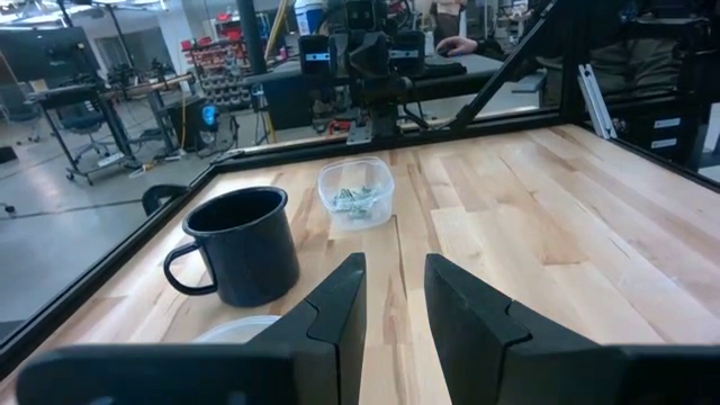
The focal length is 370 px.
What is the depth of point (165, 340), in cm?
28.6
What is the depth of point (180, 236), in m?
0.418
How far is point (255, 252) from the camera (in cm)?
28.0
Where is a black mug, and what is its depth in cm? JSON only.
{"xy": [239, 257], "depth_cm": 27.6}
